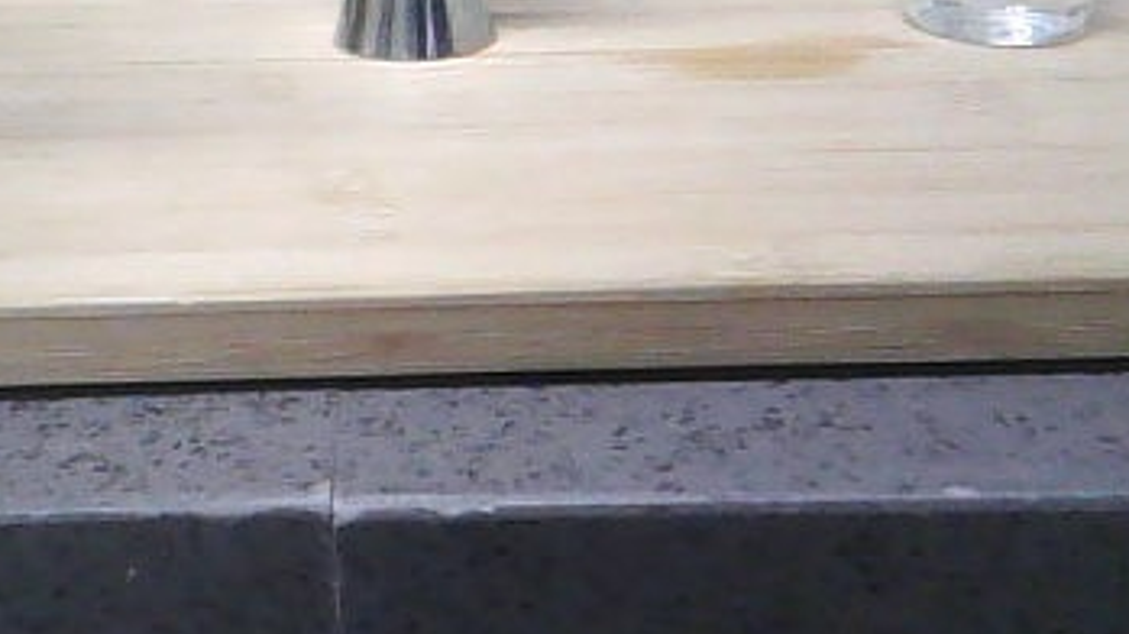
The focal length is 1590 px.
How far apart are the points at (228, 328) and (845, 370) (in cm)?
10.6
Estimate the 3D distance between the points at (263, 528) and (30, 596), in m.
0.038
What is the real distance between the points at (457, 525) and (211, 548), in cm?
3.8
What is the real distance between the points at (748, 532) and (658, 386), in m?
0.036
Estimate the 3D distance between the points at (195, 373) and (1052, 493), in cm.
13.9
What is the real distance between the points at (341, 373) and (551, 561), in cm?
5.1
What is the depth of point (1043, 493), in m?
0.245
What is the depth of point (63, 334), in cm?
26.6
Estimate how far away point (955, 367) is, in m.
0.274
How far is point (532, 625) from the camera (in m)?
0.250
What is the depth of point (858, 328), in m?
0.270
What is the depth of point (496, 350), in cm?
27.0
